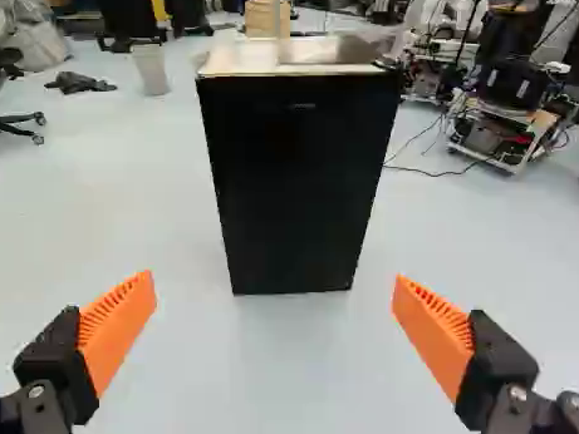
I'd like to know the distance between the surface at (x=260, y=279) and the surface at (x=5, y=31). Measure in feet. About 13.7 ft.
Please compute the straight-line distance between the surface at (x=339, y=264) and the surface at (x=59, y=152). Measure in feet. Straight line: 6.6 ft.
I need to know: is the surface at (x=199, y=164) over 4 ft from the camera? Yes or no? Yes.
